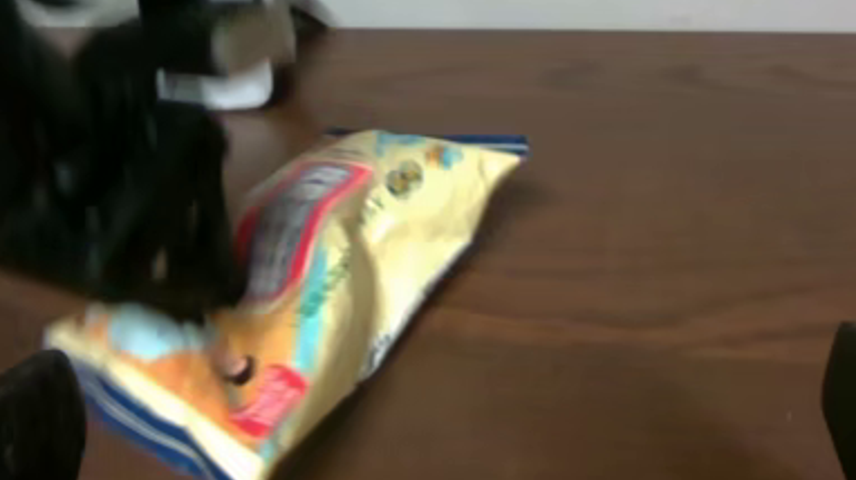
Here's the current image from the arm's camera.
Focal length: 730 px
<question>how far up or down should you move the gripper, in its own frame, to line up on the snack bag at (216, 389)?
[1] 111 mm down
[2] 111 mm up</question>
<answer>1</answer>
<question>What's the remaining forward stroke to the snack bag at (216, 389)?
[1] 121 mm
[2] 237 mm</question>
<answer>1</answer>
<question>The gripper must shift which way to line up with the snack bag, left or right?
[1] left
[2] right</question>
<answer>1</answer>
